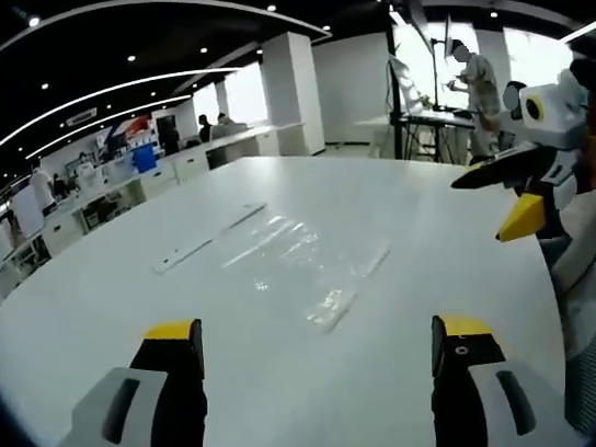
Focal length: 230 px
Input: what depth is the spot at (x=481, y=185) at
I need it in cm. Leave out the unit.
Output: 21.3
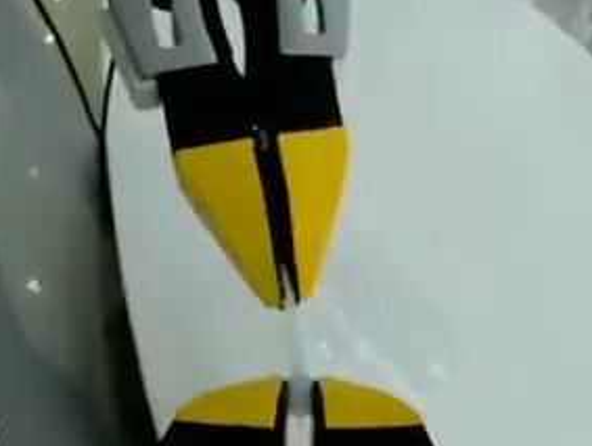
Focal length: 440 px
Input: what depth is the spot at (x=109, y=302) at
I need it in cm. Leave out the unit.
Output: 25.2
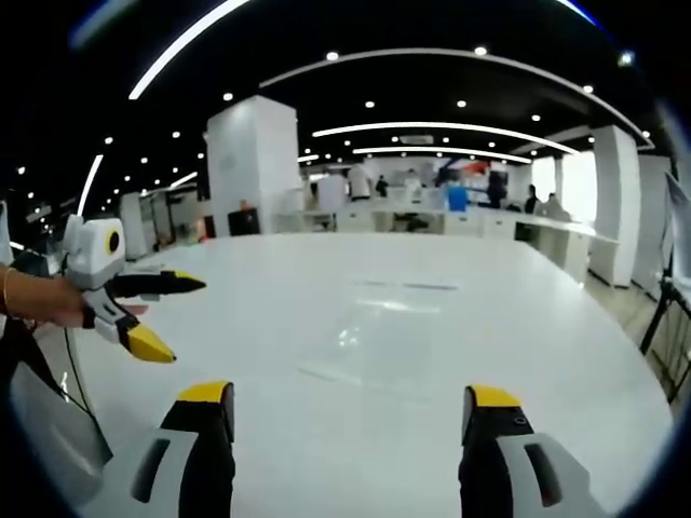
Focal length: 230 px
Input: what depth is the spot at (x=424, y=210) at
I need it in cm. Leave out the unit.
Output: 227.4
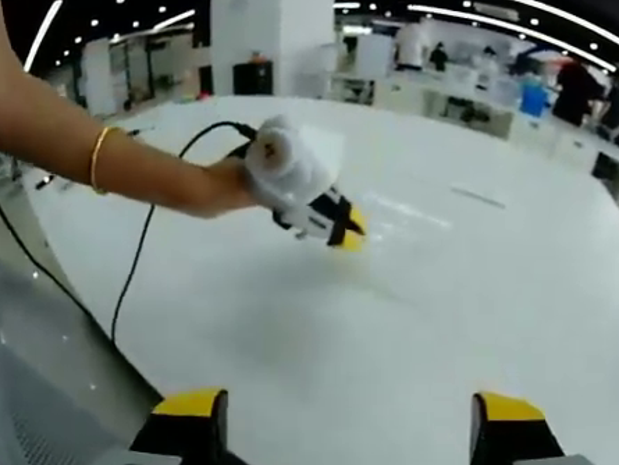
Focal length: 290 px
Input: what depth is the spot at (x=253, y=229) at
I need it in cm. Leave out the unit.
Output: 45.0
